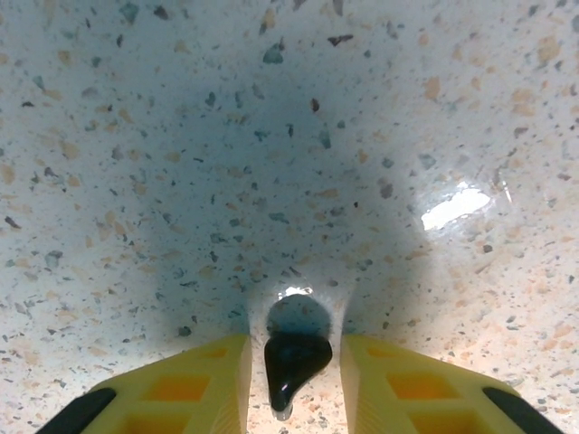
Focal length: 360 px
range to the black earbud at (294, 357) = 8.4 cm
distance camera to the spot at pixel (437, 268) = 8.1 cm
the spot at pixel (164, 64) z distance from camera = 6.6 cm
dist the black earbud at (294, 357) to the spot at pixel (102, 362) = 5.7 cm
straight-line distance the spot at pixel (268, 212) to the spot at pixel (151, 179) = 2.6 cm
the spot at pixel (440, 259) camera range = 8.0 cm
